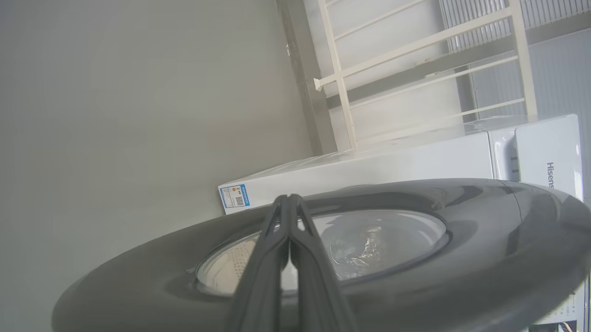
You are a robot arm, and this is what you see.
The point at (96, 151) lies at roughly 455 millimetres from the camera.
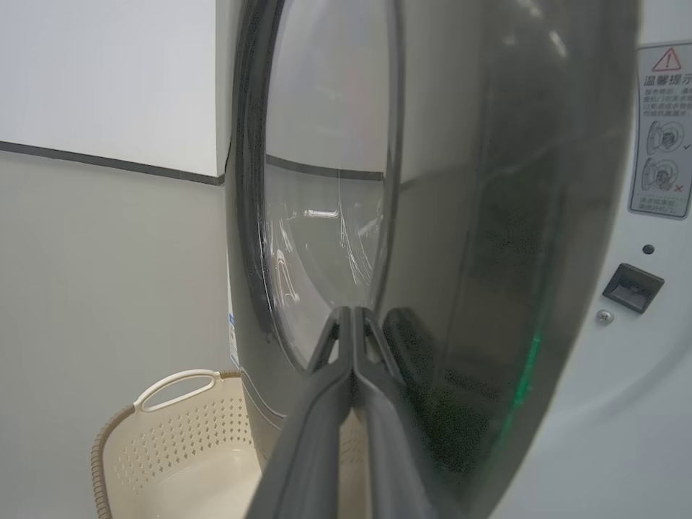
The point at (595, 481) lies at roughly 184 millimetres from the camera.
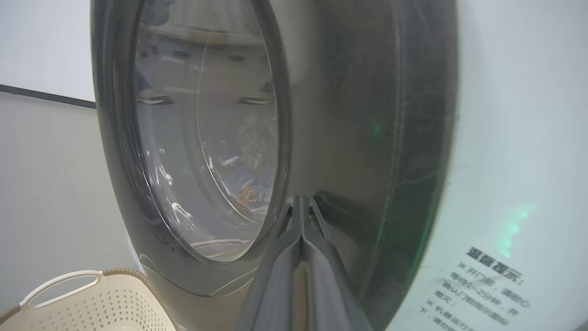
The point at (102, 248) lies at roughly 572 millimetres from the camera.
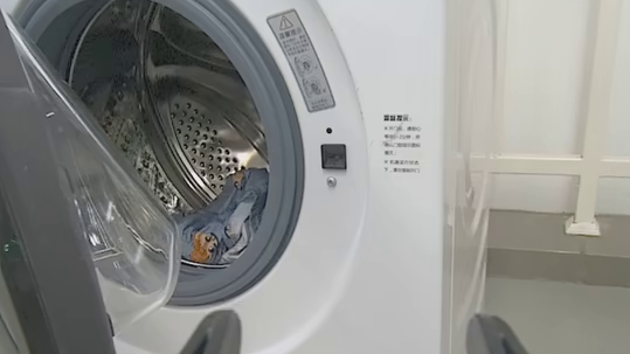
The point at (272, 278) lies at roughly 543 millimetres from the camera.
